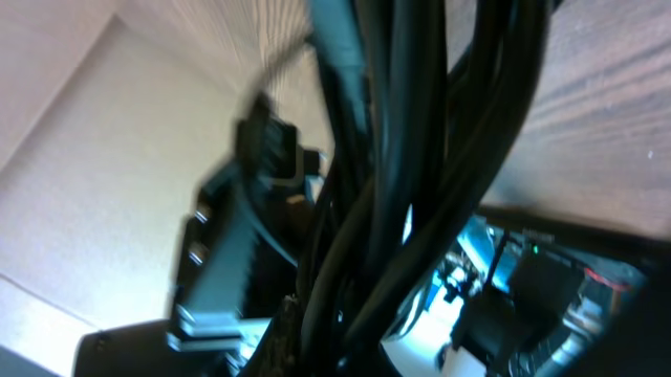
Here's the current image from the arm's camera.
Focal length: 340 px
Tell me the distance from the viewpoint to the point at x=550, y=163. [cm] Close to 23.1 centimeters.
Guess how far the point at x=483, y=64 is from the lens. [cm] 7.8 centimeters.
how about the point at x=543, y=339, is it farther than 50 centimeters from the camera No
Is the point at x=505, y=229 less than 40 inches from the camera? Yes
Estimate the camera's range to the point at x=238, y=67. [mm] I'd say 483 millimeters.
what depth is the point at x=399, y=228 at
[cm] Approximately 7.7 centimeters.
